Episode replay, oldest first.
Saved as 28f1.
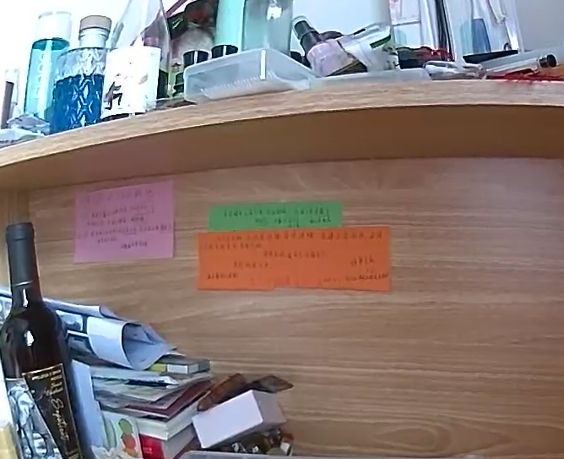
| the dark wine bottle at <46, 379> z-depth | 16.5 inches |
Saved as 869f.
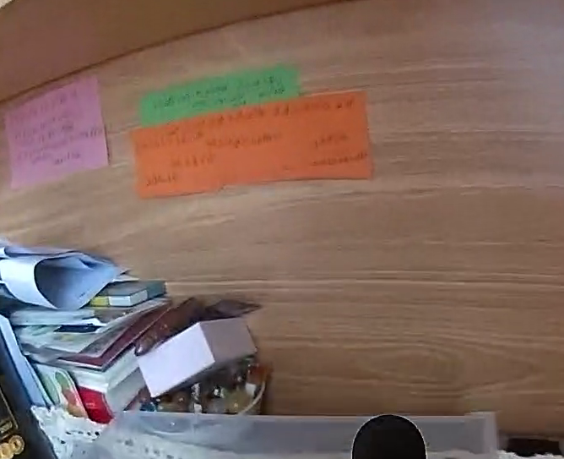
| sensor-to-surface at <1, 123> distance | 19.9 inches |
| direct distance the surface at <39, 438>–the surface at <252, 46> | 14.0 inches |
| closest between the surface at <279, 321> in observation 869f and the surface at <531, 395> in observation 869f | the surface at <531, 395> in observation 869f |
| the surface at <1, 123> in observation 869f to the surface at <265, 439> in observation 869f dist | 17.2 inches |
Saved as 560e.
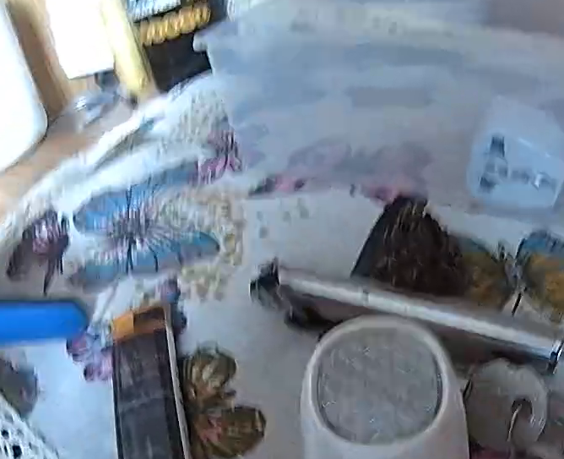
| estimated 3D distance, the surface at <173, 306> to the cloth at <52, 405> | 2.3 inches |
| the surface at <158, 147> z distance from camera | 12.2 inches |
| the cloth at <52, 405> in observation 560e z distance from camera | 6.7 inches |
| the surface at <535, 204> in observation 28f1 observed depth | 17.7 inches |
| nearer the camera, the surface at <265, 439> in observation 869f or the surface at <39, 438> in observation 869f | the surface at <265, 439> in observation 869f |
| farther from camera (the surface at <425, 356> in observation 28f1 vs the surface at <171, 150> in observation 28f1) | the surface at <425, 356> in observation 28f1 |
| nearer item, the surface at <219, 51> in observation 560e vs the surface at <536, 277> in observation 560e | the surface at <536, 277> in observation 560e |
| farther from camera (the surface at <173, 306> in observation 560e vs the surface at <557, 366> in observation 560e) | the surface at <173, 306> in observation 560e |
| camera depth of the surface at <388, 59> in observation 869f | 13.5 inches |
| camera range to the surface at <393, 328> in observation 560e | 4.7 inches |
